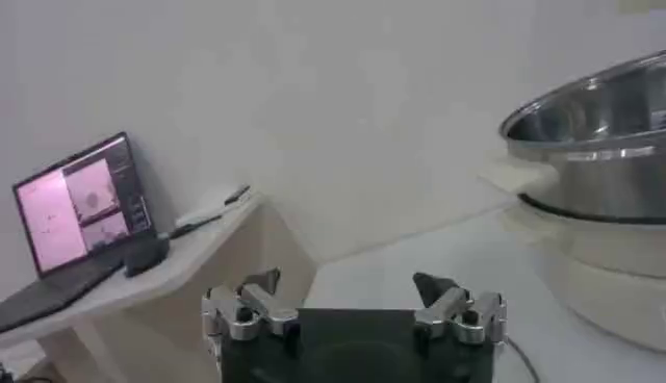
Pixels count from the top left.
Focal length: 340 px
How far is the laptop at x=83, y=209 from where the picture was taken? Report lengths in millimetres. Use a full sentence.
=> The laptop at x=83, y=209 is at a depth of 784 millimeters.
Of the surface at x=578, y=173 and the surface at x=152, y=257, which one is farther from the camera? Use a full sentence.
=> Comparing the surface at x=578, y=173 and the surface at x=152, y=257, the more distant object is the surface at x=152, y=257.
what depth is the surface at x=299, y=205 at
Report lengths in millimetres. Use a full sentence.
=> The camera is separated from the surface at x=299, y=205 by 767 millimeters.
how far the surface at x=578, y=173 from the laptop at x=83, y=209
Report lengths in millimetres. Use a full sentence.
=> Between the surface at x=578, y=173 and the laptop at x=83, y=209, the distance is 924 millimeters.
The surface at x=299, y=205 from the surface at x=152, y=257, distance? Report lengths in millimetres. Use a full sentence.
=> Measured point to point, the surface at x=299, y=205 and the surface at x=152, y=257 are 317 millimeters apart.
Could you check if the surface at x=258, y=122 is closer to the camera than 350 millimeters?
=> no
